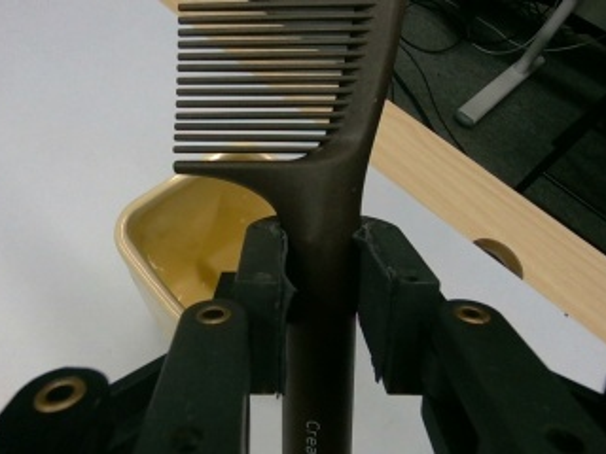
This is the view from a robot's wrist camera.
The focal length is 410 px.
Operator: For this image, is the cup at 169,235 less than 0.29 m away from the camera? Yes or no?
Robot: yes
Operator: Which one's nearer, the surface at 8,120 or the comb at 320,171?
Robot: comb at 320,171
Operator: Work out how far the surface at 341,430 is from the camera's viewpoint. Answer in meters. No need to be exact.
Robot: 0.11
